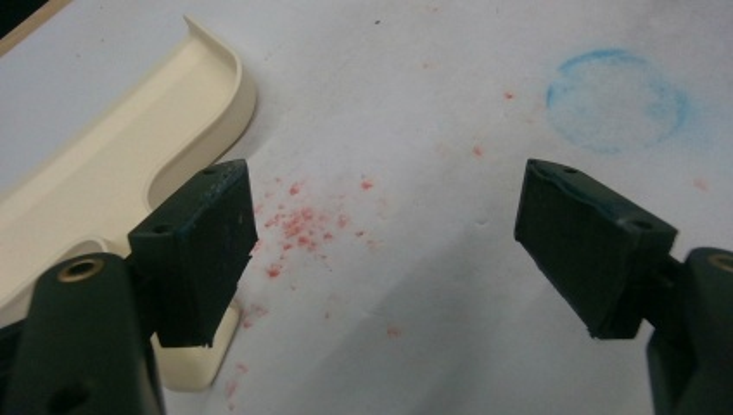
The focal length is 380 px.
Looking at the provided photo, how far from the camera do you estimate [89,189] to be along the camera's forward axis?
20.0cm

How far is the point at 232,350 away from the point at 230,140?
3.78 inches

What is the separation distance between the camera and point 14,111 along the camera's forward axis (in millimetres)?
258

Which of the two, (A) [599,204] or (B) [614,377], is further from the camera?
(B) [614,377]

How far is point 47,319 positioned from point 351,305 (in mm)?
89

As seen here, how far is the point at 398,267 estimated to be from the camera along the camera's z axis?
0.14 m

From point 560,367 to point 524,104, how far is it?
0.10 m

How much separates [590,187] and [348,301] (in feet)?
0.28

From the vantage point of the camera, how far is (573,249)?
0.08 meters

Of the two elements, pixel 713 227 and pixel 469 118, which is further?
pixel 469 118

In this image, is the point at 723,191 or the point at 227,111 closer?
the point at 723,191

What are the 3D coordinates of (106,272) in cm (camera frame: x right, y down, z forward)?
(-4.8, 1.2, 6.9)

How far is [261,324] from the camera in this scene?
0.458 ft

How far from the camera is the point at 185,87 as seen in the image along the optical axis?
21.4cm

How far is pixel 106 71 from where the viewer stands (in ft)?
0.81

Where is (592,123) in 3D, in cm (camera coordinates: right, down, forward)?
(8.4, -3.1, 13.8)

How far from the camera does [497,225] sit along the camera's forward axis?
0.13 meters

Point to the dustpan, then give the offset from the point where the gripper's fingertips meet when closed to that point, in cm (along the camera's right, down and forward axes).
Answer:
[104,173], offset (-14.7, -1.4, 9.4)
